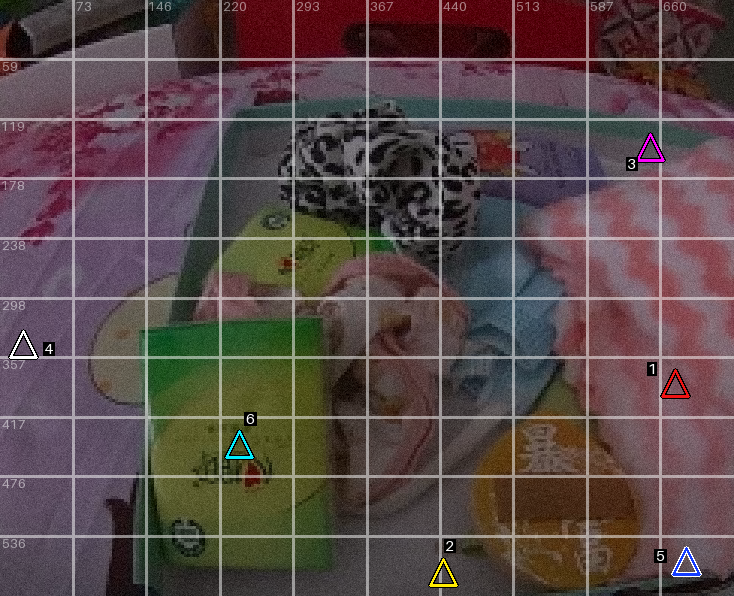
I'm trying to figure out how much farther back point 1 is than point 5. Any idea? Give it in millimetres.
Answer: 41 millimetres
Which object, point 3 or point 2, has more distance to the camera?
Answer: point 3
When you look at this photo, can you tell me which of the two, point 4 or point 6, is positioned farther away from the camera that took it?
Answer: point 4
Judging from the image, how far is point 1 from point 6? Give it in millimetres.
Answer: 127 millimetres
